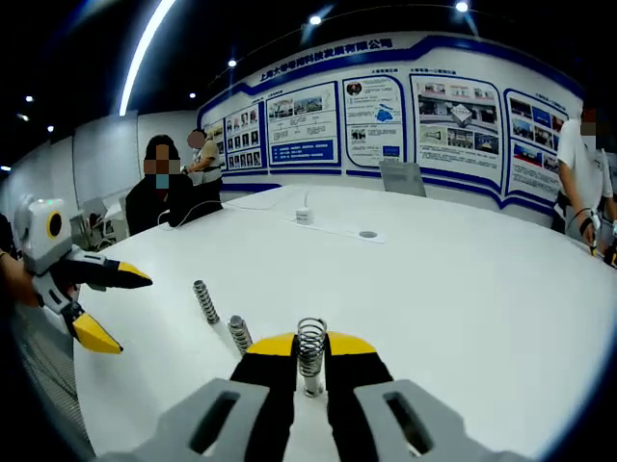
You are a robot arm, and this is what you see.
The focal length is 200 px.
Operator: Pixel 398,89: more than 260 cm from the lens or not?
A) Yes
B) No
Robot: B)
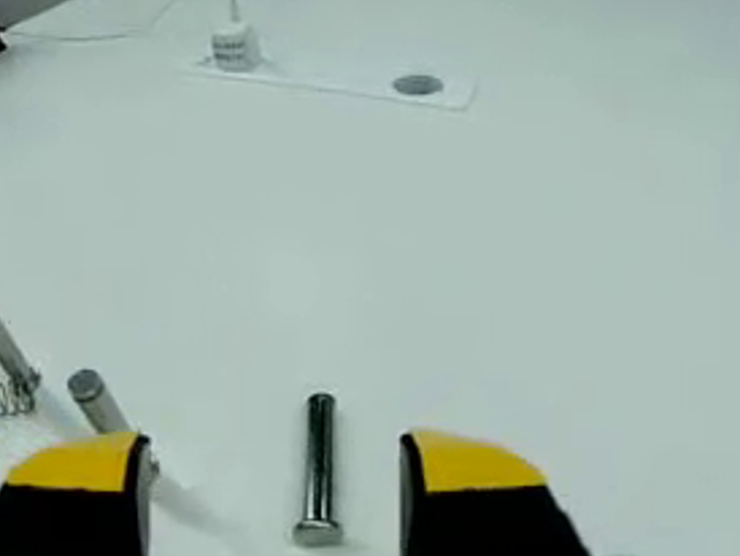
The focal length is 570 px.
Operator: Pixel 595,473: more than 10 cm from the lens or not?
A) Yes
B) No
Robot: A)
